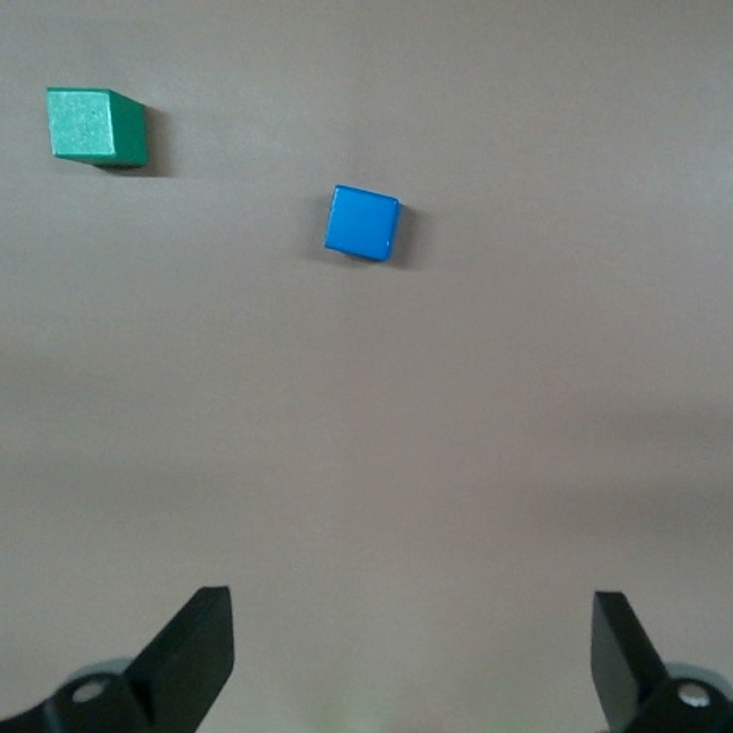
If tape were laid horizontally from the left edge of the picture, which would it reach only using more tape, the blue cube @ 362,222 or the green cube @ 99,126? the blue cube
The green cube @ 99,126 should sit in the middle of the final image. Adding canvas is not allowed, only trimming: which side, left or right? right
